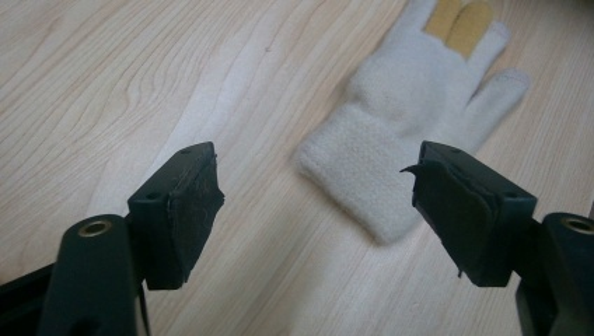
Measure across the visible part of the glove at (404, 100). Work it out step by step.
Real span ≈ 9.0 cm
Opposite edges: (361, 64), (467, 151)
Span in the image = √((467 - 361)² + (151 - 64)²) = 137 px
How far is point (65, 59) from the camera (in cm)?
18.9
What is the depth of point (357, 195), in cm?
16.5
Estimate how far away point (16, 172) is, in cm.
16.3
